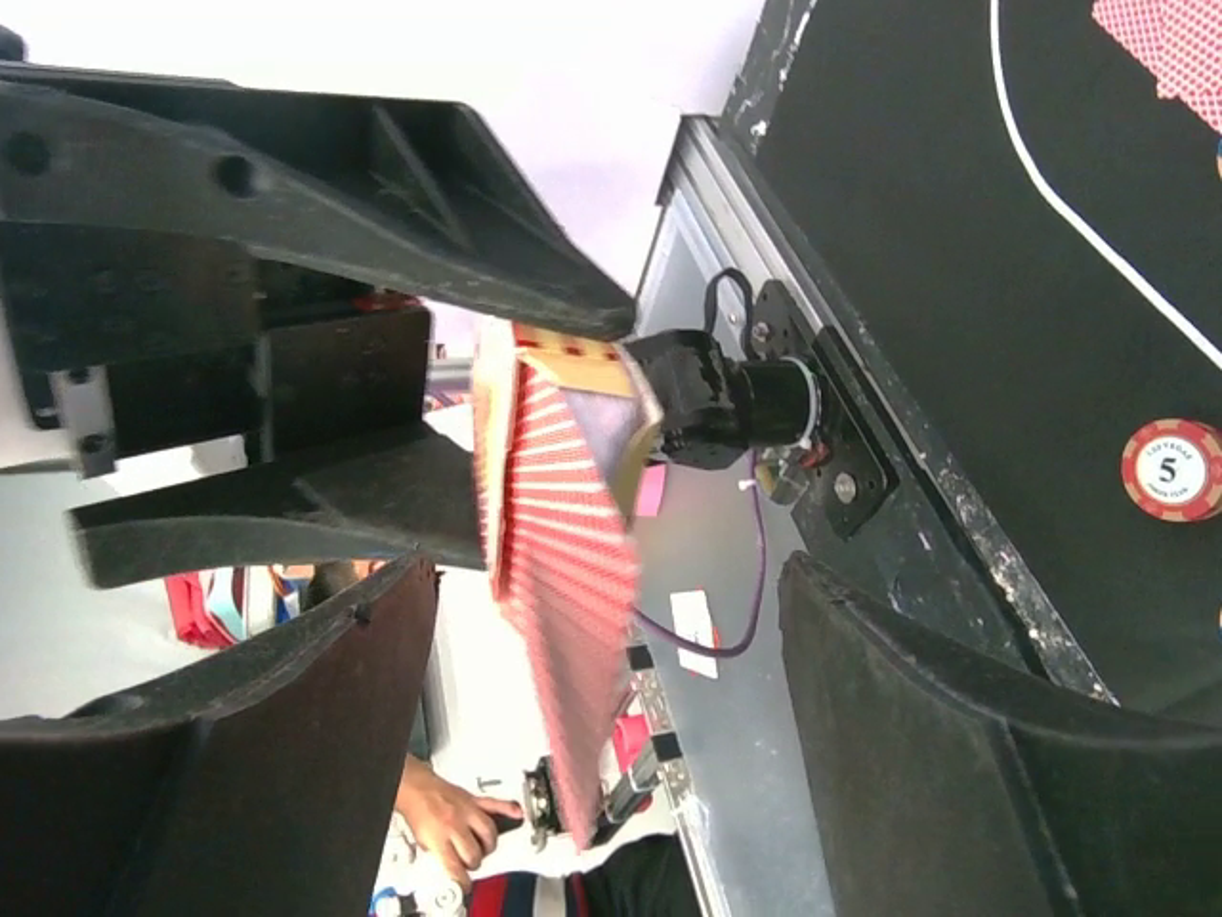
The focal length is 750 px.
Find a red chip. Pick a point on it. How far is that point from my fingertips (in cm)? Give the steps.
Where the fingertips would meet: pixel (604, 566), depth ≈ 14.9 cm
Red chip: pixel (1173, 457), depth ≈ 28.9 cm
Ahead = object depth − fingertip depth = 28.9 − 14.9 = 14.0 cm
Right of the fingertips ≈ 22.1 cm
Down from the fingertips ≈ -2.3 cm
Total distance = √(ahead² + right² + down²) = √(14.0² + 22.1² + (-2.3)²) = 26.3 cm
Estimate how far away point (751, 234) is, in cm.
60.1
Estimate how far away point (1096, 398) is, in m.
0.332
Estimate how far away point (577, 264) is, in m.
0.163
